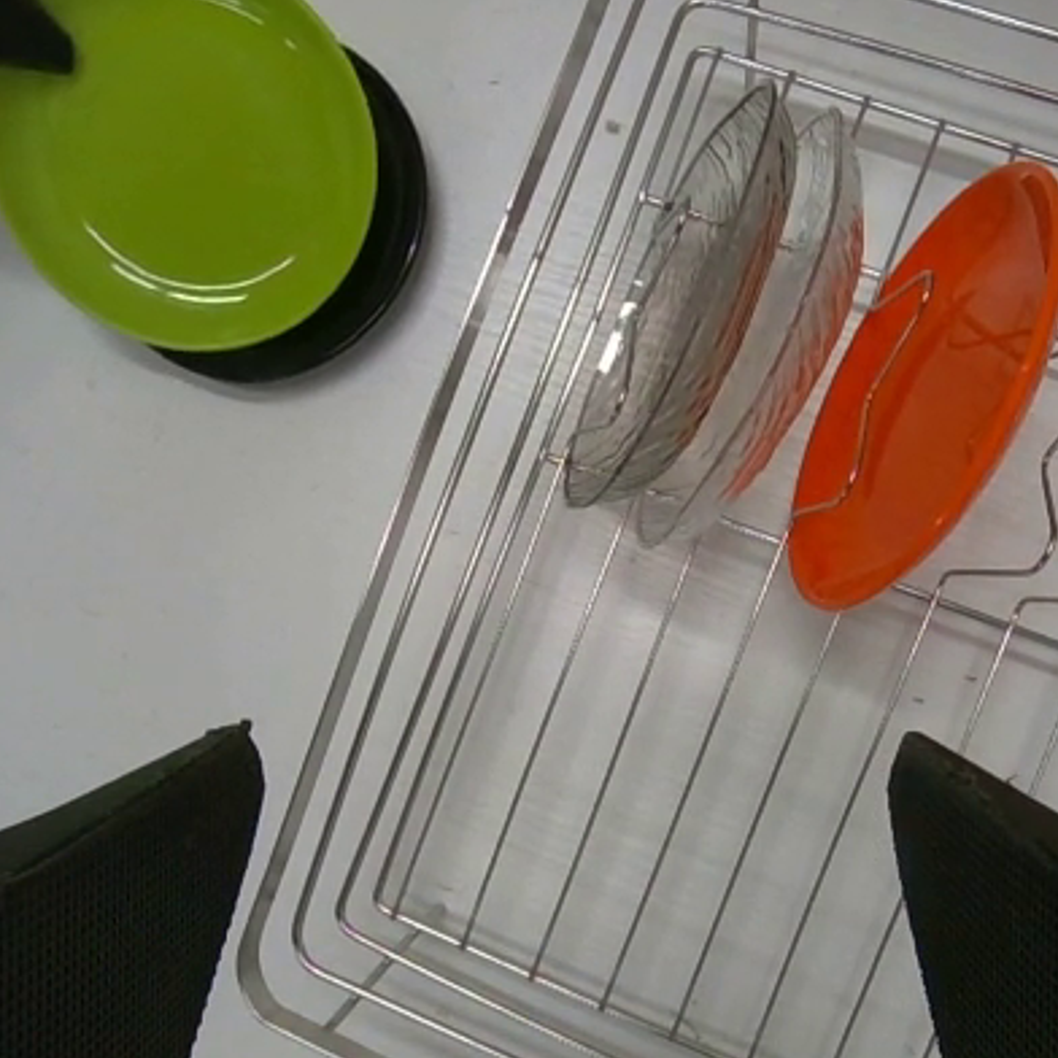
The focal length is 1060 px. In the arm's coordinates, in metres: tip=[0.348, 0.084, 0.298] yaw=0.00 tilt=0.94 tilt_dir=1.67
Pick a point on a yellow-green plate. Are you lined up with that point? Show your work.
Yellow-green plate: pixel (187, 182)
Going straight down, the gripper lands at: (701, 706)
Offset right in the picture ≈ -0.207 m
Offset up in the picture ≈ 0.213 m
Picture right, in the arm's axes = (cos(yaw), sin(yaw)) = (cos(0.00), sin(0.00)) = (1.000, 0.000)
Picture up, in the arm's axes = (-sin(yaw), cos(yaw)) = (0.000, 1.000)
Move = offset right × picture right + offset up × picture up = -0.207 × (1.000, 0.000) + 0.213 × (0.000, 1.000) = (-0.207, 0.213) m
Target = tip + move = (0.348, 0.084) + (-0.207, 0.213) = (0.141, 0.297) m
Distance to move = √((-0.207)² + 0.213²) = 0.297 m
Lined up (within 0.02 m)? 0.297 ≥ 0.02, so no
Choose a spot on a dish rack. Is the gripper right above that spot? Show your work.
Dish rack: pixel (576, 897)
Going straight down, the gripper lands at: (701, 706)
Offset right in the picture ≈ -0.053 m
Offset up in the picture ≈ -0.080 m
Picture right, in the arm's axes = (cos(yaw), sin(yaw)) = (cos(0.00), sin(0.00)) = (1.000, 0.000)
Picture up, in the arm's axes = (-sin(yaw), cos(yaw)) = (0.000, 1.000)
Move = offset right × picture right + offset up × picture up = -0.053 × (1.000, 0.000) + (-0.080) × (0.000, 1.000) = (-0.053, -0.080) m
Target = tip + move = (0.348, 0.084) + (-0.053, -0.080) = (0.295, 0.004) m
Distance to move = √((-0.053)² + (-0.080)²) = 0.096 m
Lined up (within 0.02 m)? 0.096 ≥ 0.02, so no
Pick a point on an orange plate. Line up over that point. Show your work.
Orange plate: pixel (889, 479)
Going straight down, the gripper lands at: (701, 706)
Offset right in the picture ≈ 0.066 m
Offset up in the picture ≈ 0.076 m
Picture right, in the arm's axes = (cos(yaw), sin(yaw)) = (cos(0.00), sin(0.00)) = (1.000, 0.000)
Picture up, in the arm's axes = (-sin(yaw), cos(yaw)) = (0.000, 1.000)
Move = offset right × picture right + offset up × picture up = 0.066 × (1.000, 0.000) + 0.076 × (0.000, 1.000) = (0.066, 0.076) m
Target = tip + move = (0.348, 0.084) + (0.066, 0.076) = (0.414, 0.160) m
Distance to move = √(0.066² + 0.076²) = 0.101 m
Lined up before the move (within 0.02 m)? 0.101 ≥ 0.02, so no
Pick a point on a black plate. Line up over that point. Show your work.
Black plate: pixel (373, 284)
Going straight down, the gripper lands at: (701, 706)
Offset right in the picture ≈ -0.134 m
Offset up in the picture ≈ 0.173 m
Picture right, in the arm's axes = (cos(yaw), sin(yaw)) = (cos(0.00), sin(0.00)) = (1.000, 0.000)
Picture up, in the arm's axes = (-sin(yaw), cos(yaw)) = (0.000, 1.000)
Move = offset right × picture right + offset up × picture up = -0.134 × (1.000, 0.000) + 0.173 × (0.000, 1.000) = (-0.134, 0.173) m
Target = tip + move = (0.348, 0.084) + (-0.134, 0.173) = (0.214, 0.257) m
Distance to move = √((-0.134)² + 0.173²) = 0.219 m
Lined up before the move (within 0.02 m)? 0.219 ≥ 0.02, so no
